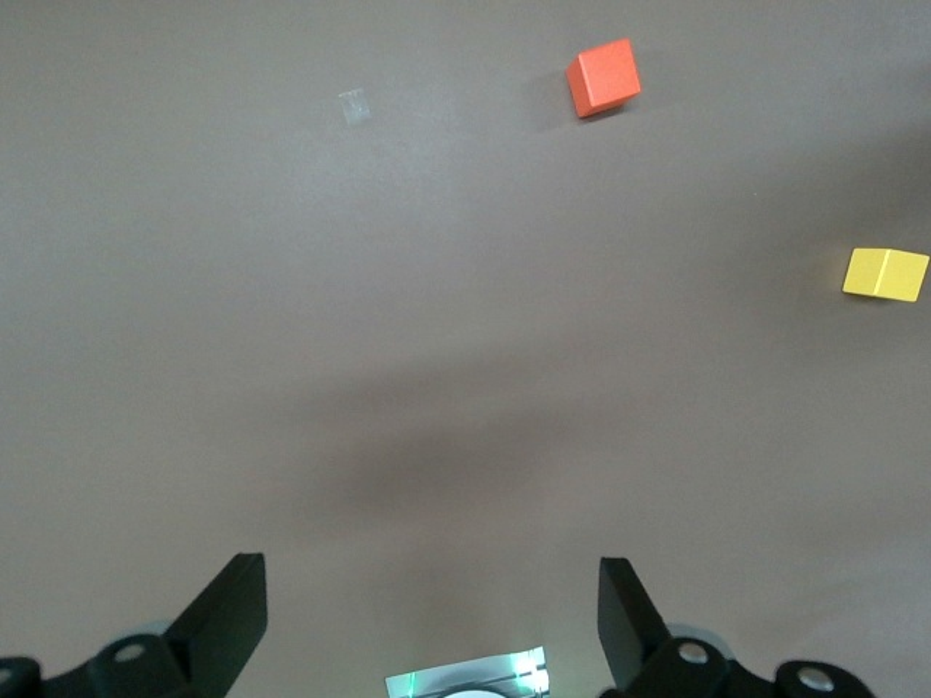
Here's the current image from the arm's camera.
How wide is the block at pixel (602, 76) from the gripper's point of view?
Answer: 6.2 cm
